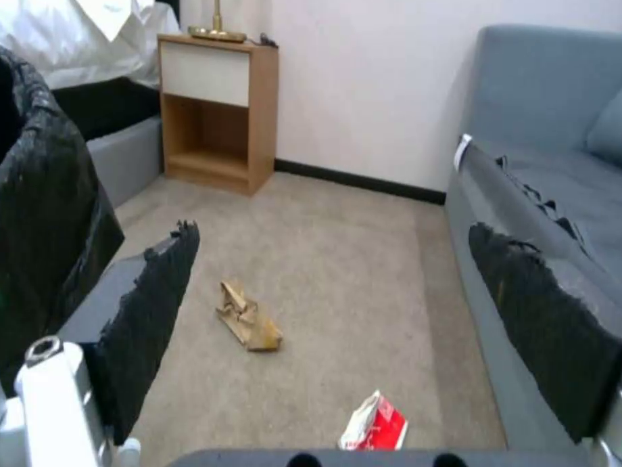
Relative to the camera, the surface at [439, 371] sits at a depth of 73.6 centimetres.
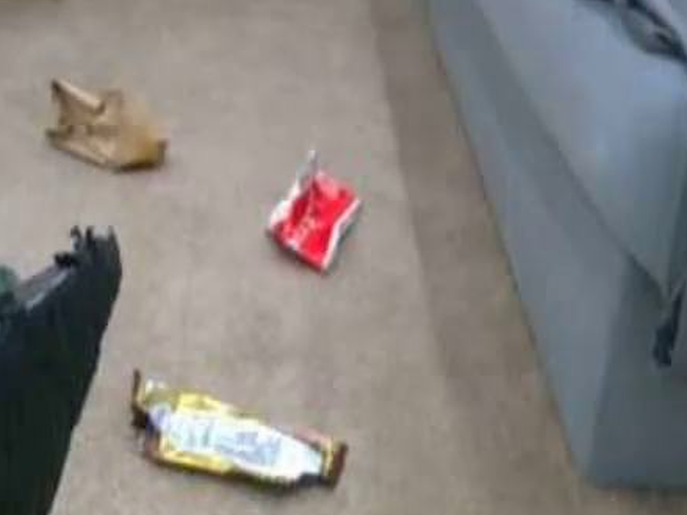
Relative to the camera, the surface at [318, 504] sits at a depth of 65.2 centimetres.
